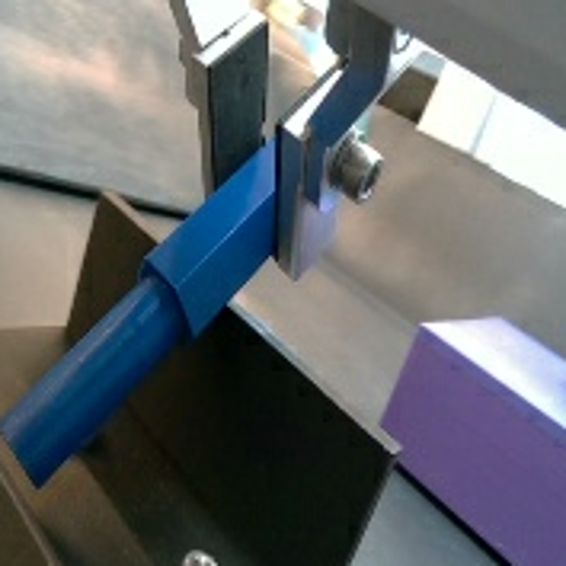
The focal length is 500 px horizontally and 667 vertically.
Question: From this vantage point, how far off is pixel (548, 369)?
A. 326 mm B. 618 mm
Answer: A

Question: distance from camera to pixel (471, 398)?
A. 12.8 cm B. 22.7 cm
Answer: B

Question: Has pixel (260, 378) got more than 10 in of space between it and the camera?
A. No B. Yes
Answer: A

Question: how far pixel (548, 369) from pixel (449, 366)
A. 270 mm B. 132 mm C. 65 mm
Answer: B

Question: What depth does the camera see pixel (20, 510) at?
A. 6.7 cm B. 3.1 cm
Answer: A

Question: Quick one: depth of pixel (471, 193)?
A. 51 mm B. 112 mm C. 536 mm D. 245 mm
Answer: C

